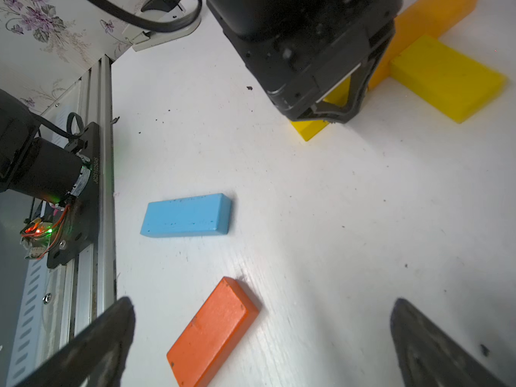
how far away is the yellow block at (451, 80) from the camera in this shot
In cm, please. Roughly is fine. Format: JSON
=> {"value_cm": 16}
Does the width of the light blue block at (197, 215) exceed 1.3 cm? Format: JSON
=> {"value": true}
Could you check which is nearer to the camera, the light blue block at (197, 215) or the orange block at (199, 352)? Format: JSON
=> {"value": "orange block"}
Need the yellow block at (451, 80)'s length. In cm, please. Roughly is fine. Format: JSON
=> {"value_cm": 6}
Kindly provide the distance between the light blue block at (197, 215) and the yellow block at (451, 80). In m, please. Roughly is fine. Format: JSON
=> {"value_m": 0.20}
